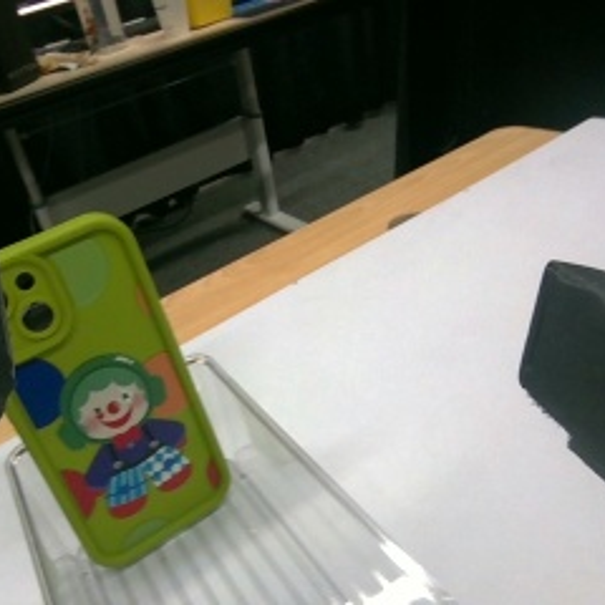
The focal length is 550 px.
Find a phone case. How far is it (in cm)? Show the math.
Pixel: (107, 412)
Edge pixels: (15, 426), (183, 358)
Size in the image = sqrt((183 - 15)^2 + (426 - 358)^2) = 181 px
Physical size: about 7.4 cm
Depth = focal length * physical size / size in the image = 550 * 7.4 / 181 = 22.5 cm
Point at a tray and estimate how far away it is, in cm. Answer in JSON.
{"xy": [288, 548], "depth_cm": 24.8}
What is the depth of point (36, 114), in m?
0.97
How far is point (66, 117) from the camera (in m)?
1.57
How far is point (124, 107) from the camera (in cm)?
170.1
